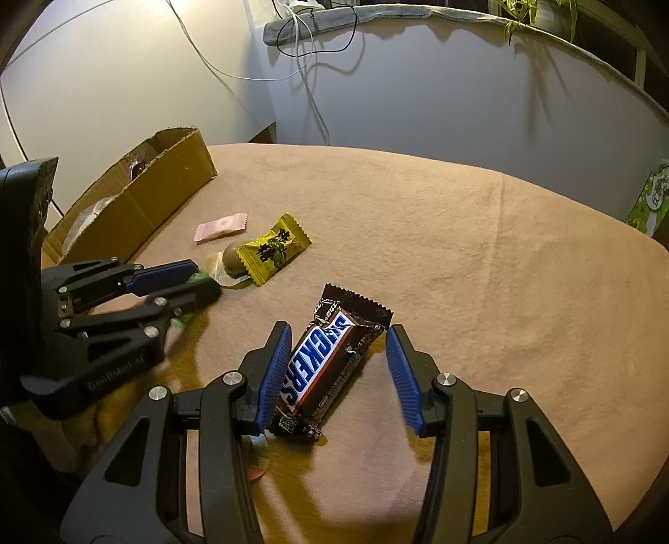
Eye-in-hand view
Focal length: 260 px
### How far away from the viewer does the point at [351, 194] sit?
208 mm

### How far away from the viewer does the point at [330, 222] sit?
191 mm

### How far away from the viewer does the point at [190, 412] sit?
62 mm

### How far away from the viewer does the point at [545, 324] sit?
114 mm

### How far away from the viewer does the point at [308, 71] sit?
538 mm

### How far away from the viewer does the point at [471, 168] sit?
213 mm

